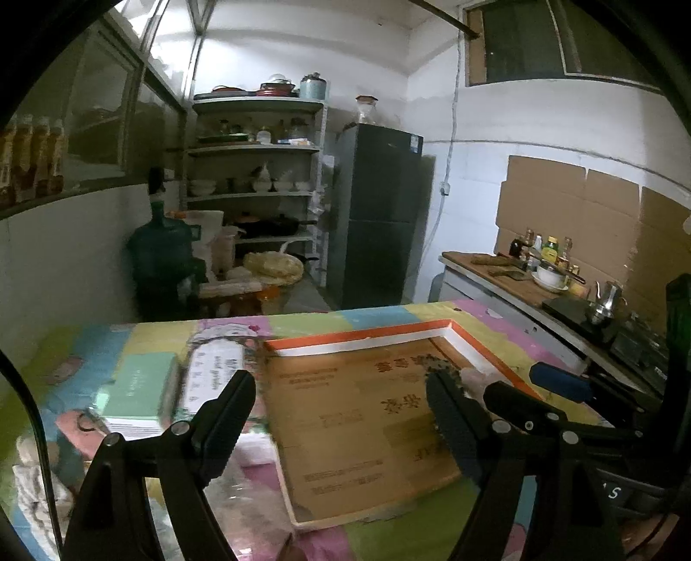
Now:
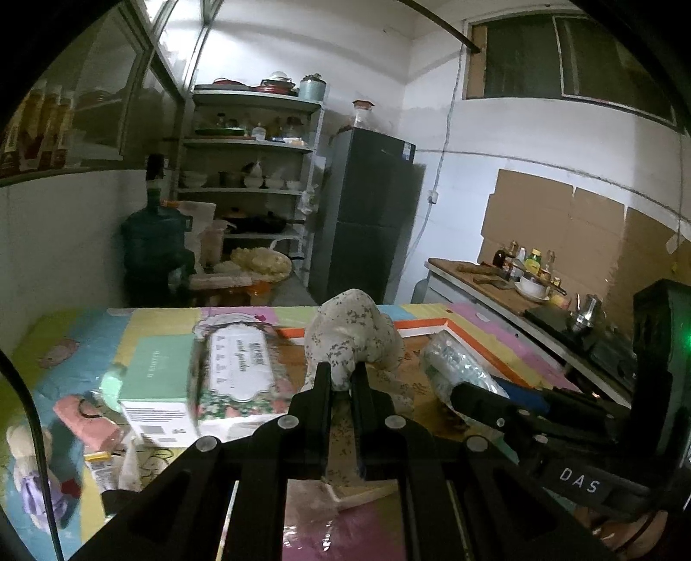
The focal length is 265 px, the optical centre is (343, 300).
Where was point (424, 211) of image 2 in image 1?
[437, 203]
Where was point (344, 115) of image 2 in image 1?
[348, 112]
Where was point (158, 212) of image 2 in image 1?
[164, 224]
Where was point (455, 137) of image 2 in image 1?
[461, 125]
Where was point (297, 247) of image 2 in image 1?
[312, 247]
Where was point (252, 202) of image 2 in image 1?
[263, 205]
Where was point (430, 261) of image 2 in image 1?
[444, 255]
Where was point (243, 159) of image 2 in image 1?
[250, 163]
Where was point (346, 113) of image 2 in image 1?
[350, 110]
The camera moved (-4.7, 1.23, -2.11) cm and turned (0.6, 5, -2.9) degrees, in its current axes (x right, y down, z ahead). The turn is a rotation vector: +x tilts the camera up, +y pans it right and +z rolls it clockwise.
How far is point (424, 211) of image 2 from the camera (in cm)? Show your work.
In image 1: (437, 203)
Lens distortion: too large to triangulate
Depth by eye ≈ 207.9 cm
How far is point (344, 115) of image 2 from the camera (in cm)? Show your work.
In image 1: (348, 112)
Lens distortion: too large to triangulate
Depth by eye ≈ 200.6 cm
